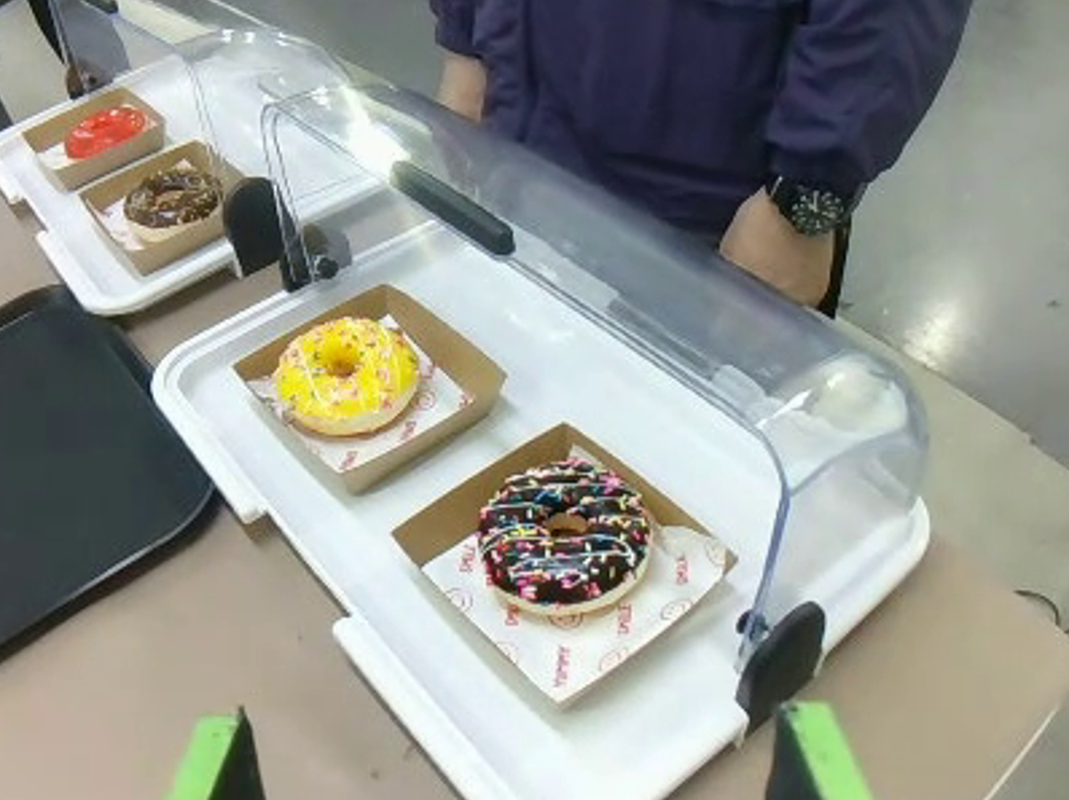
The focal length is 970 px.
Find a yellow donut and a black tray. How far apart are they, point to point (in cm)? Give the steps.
Yellow donut: at (347, 371), depth ~ 63.6 cm
Black tray: at (12, 471), depth ~ 64.3 cm
Gap in the image plane ~ 25.8 cm
Depth gap = 64.3 - 63.6 = 0.7 cm
Distance = sqrt(gap in the image plane**2 + depth gap**2) = sqrt(25.8**2 + 0.7**2) = 25.8 cm
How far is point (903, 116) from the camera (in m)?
0.61
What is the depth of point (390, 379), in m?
0.62
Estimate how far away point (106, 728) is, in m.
0.49
